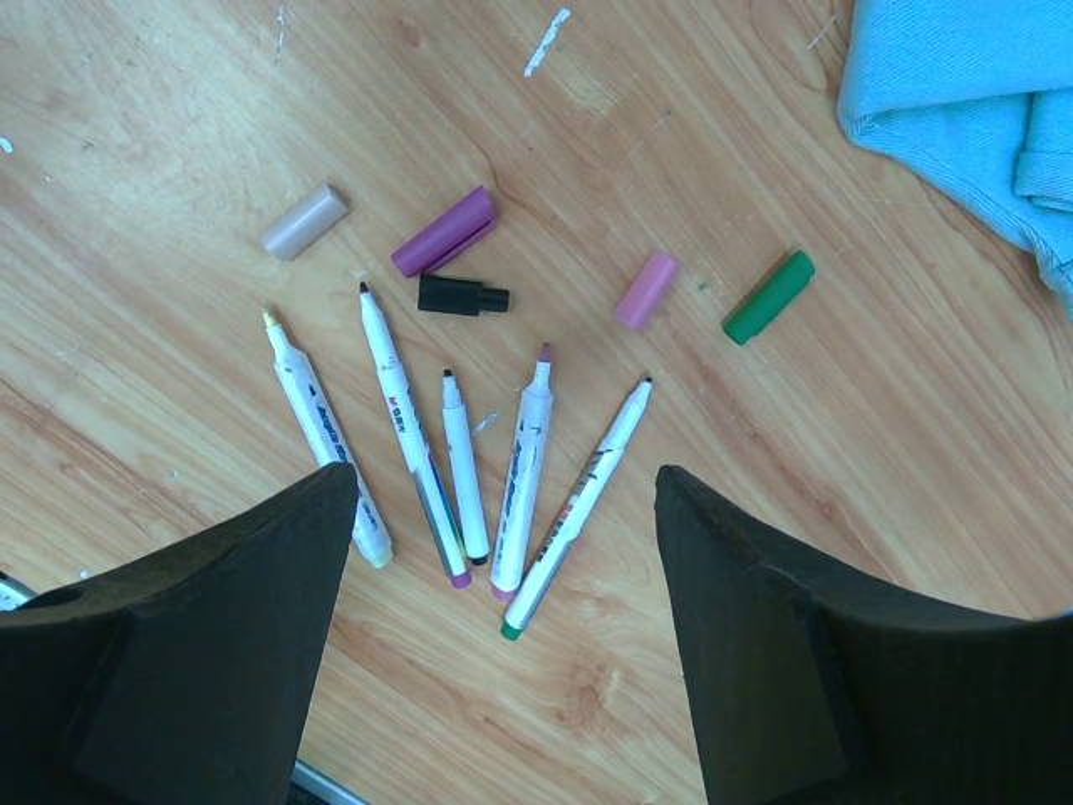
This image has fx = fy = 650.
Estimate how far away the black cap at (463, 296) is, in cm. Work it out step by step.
True size ≈ 3.3 cm
Edges: (420, 291), (508, 302)
Size in pixels = √((508 - 420)² + (302 - 291)²) = 89 px
Distance = focal length · true size / size in pixels = 650 · 3.3 / 89 = 24.1 cm
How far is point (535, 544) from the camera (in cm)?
28.5
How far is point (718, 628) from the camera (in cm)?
10.2
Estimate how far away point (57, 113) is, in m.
0.216
